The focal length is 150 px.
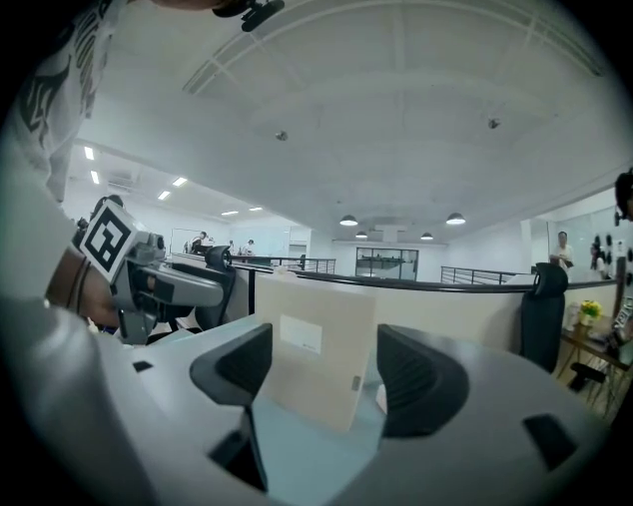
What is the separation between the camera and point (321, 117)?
2128mm

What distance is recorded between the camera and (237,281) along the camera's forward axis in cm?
103.1

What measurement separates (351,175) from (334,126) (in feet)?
5.41

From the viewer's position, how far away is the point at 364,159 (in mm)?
3146

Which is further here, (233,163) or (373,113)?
(233,163)

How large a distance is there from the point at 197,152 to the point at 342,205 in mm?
4844

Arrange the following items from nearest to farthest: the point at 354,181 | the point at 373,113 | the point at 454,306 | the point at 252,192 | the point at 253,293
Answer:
the point at 454,306, the point at 253,293, the point at 373,113, the point at 252,192, the point at 354,181

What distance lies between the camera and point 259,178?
2.95 m

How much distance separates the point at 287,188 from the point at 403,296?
3.80 m

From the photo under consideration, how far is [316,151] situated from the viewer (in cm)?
302.7

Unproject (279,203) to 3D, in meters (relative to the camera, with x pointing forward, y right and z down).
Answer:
(3.677, -0.964, -1.273)

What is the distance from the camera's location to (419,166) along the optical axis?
2943mm

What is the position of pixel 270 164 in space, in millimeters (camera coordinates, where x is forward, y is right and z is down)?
(3010, -1060, -1988)

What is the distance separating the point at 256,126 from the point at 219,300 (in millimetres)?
3452

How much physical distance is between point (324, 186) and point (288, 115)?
2.55 meters

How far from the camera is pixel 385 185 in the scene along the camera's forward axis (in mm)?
4041

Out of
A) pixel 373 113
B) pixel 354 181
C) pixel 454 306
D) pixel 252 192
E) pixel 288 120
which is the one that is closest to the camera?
pixel 454 306

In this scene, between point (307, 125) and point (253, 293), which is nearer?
point (253, 293)

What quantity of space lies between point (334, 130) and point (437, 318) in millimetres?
3295

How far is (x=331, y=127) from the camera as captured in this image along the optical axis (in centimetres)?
235.0

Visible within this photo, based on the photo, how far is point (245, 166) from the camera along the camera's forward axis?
2584 millimetres

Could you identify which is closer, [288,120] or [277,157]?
[288,120]

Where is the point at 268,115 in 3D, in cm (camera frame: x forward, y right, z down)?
(205.1, -89.9, -245.3)
